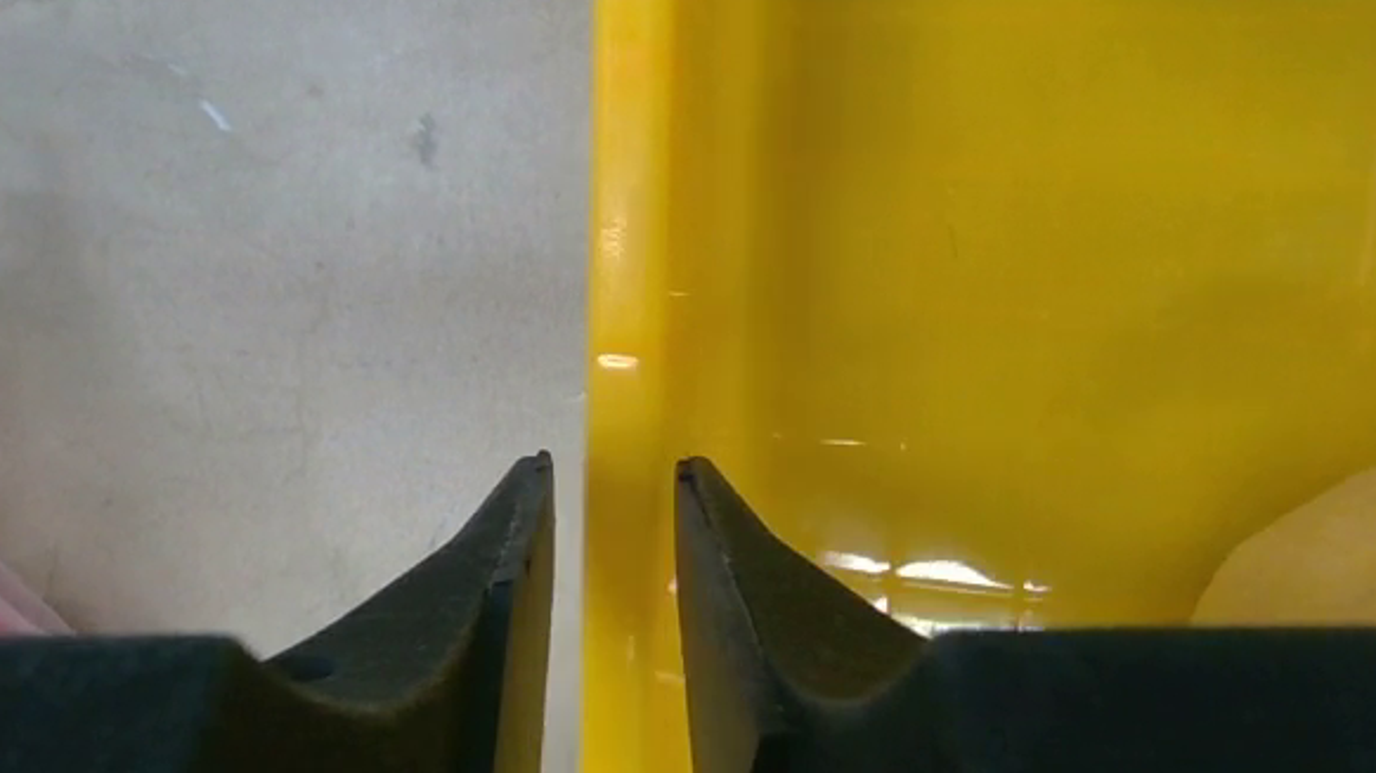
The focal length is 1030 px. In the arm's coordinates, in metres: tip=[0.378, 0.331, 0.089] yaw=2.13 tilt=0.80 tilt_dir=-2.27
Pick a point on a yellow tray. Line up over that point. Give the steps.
Yellow tray: pixel (634, 93)
Where the gripper would land: (616, 498)
Offset right in the image ≈ 0.003 m
Offset up in the image ≈ 0.057 m
Image right, in the arm's axes = (cos(yaw), sin(yaw)) = (cos(2.13), sin(2.13)) = (-0.531, 0.848)
Image up, in the arm's axes = (-sin(yaw), cos(yaw)) = (-0.848, -0.531)
Move = offset right × image right + offset up × image up = 0.003 × (-0.531, 0.848) + 0.057 × (-0.848, -0.531) = (-0.050, -0.028) m
Target = tip + move = (0.378, 0.331) + (-0.050, -0.028) = (0.328, 0.303) m
Length of the move = √((-0.050)² + (-0.028)²) = 0.057 m
Already lined up (within 0.02 m)? 0.057 ≥ 0.02, so no
